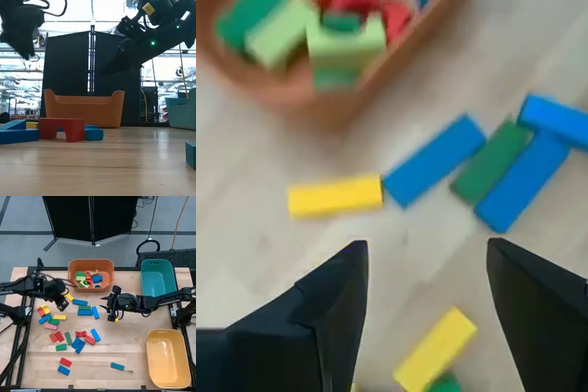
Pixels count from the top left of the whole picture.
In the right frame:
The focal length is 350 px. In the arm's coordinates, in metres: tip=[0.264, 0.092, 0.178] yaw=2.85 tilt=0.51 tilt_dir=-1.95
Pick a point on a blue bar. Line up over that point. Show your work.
Blue bar: pixel (434, 160)
Spot straight below the gripper: (396, 258)
Gap right in the picture ≈ 0.032 m
Gap up in the picture ≈ 0.079 m
Picture right, in the arm's axes = (cos(yaw), sin(yaw)) = (cos(2.85), sin(2.85)) = (-0.958, 0.287)
Picture up, in the arm's axes = (-sin(yaw), cos(yaw)) = (-0.287, -0.958)
Move = gap right × picture right + gap up × picture up = 0.032 × (-0.958, 0.287) + 0.079 × (-0.287, -0.958) = (-0.053, -0.066) m
New position = tip + move = (0.264, 0.092) + (-0.053, -0.066) = (0.211, 0.026) m
Length of the move = √((-0.053)² + (-0.066)²) = 0.085 m
Lined up already (within 0.02 m)? 0.085 ≥ 0.02, so no
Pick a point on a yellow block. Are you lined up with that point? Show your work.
Yellow block: pixel (334, 196)
Spot straight below the gripper: (396, 258)
Gap right in the picture ≈ -0.050 m
Gap up in the picture ≈ 0.050 m
Picture right, in the arm's axes = (cos(yaw), sin(yaw)) = (cos(2.85), sin(2.85)) = (-0.958, 0.287)
Picture up, in the arm's axes = (-sin(yaw), cos(yaw)) = (-0.287, -0.958)
Move = gap right × picture right + gap up × picture up = -0.050 × (-0.958, 0.287) + 0.050 × (-0.287, -0.958) = (0.034, -0.062) m
New position = tip + move = (0.264, 0.092) + (0.034, -0.062) = (0.298, 0.030) m
Length of the move = √(0.034² + (-0.062)²) = 0.071 m
Lined up (within 0.02 m)? 0.071 ≥ 0.02, so no
